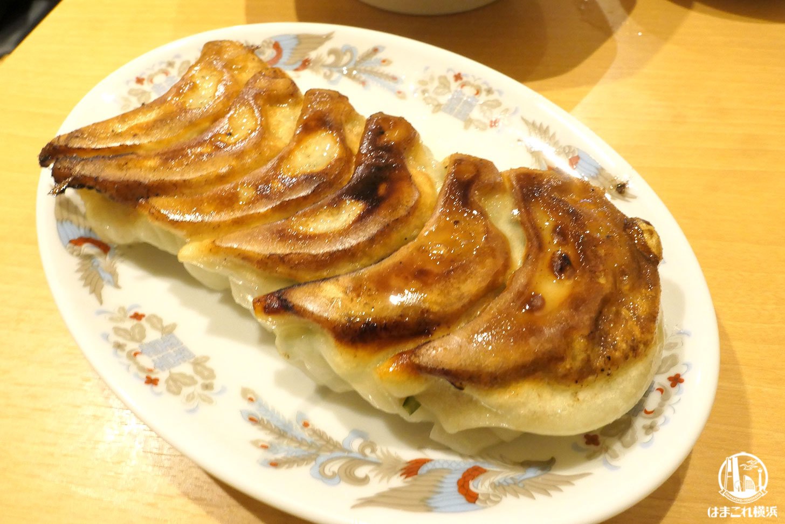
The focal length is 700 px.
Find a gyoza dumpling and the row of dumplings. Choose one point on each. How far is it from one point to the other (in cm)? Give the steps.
Gyoza dumpling: at (550, 324), depth ≈ 19.0 cm
Row of dumplings: at (383, 253), depth ≈ 20.9 cm
Difference in the image plane ≈ 4.9 cm
Depth difference = 20.9 - 19.0 = 1.9 cm
Distance = √(difference in the image plane² + depth difference²) = √(4.9² + 1.9²) = 5.3 cm
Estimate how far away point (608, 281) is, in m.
0.199
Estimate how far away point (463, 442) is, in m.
0.205
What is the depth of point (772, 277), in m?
0.256
